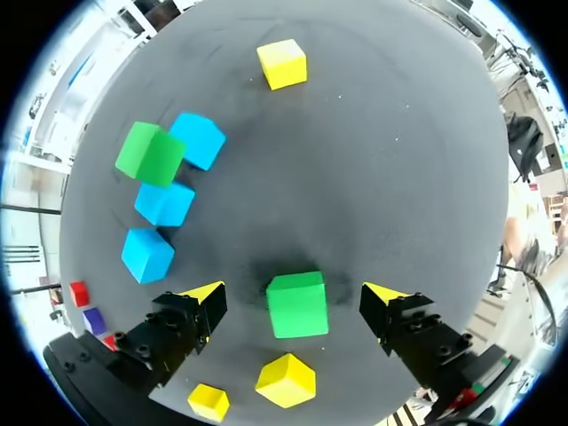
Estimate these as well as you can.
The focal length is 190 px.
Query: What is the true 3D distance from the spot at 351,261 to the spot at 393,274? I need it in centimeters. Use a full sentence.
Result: distance from the spot at 351,261 to the spot at 393,274 is roughly 3.5 centimeters
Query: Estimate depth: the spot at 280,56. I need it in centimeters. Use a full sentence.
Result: The spot at 280,56 appears at a camera distance of 9.8 centimeters.
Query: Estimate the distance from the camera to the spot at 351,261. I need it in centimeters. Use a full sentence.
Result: The spot at 351,261 has a depth from the camera of 11.6 centimeters.
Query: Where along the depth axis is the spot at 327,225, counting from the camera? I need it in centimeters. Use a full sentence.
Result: Looking through the camera, the spot at 327,225 is about 11.8 centimeters away.
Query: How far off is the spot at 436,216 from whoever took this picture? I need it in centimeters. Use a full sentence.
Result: The camera sees the spot at 436,216 at a depth of 11.3 centimeters.
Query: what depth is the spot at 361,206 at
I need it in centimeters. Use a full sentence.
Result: The image puts the spot at 361,206 at a depth of 11.8 centimeters.
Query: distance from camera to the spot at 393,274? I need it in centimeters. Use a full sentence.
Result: The z-distance from the camera to the spot at 393,274 is 11.3 centimeters.
